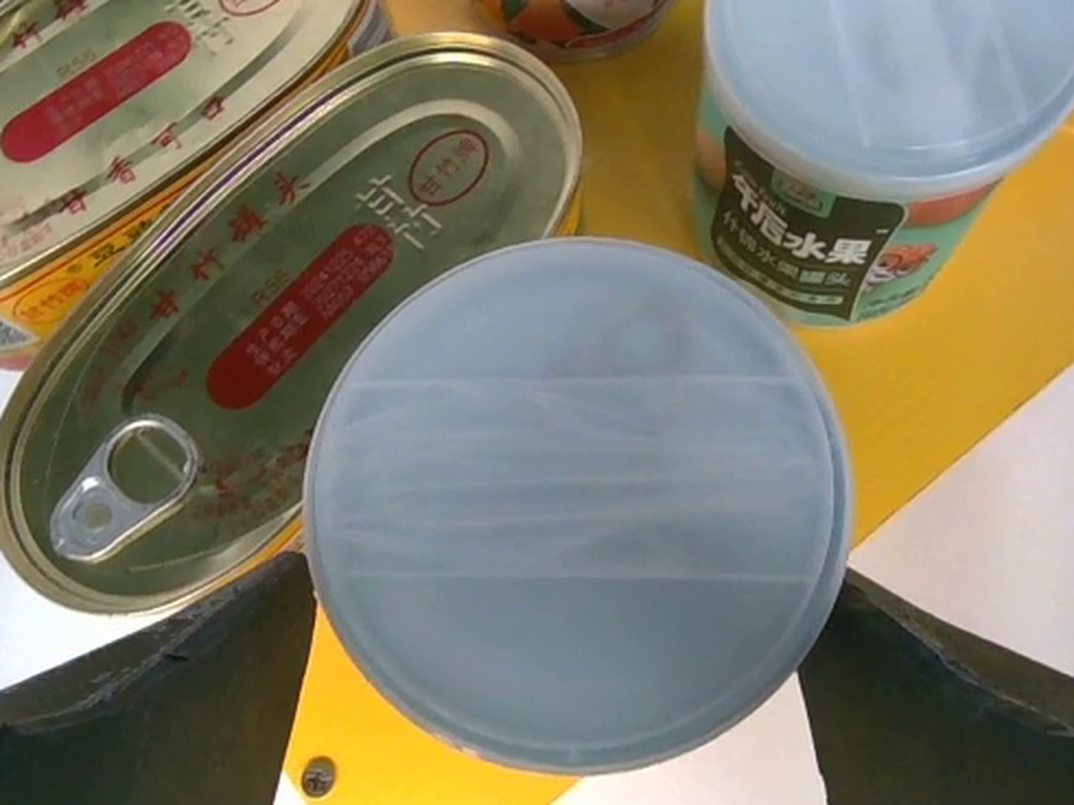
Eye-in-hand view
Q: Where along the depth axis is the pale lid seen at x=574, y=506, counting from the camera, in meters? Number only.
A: 0.117
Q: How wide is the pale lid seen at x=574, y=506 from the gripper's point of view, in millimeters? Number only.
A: 75
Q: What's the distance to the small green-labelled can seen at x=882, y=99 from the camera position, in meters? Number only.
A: 0.143
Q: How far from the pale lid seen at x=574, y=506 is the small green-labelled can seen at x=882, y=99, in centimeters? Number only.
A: 8.9
